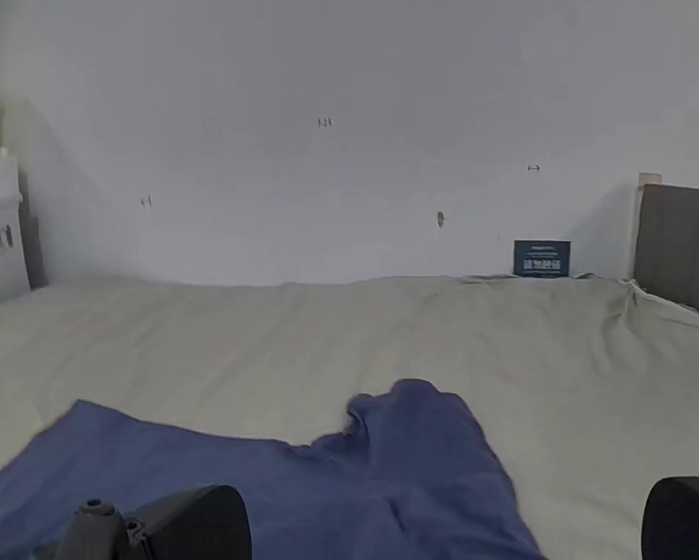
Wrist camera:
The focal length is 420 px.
What is the distance between the camera and the point at 518,197?
Answer: Depth: 111.7 centimeters.
So which is further, the point at 507,421 or the point at 315,172?
Answer: The point at 315,172, by depth.
At what distance from the camera does the point at 446,10 appear?
Answer: I'd estimate 102.0 centimeters.
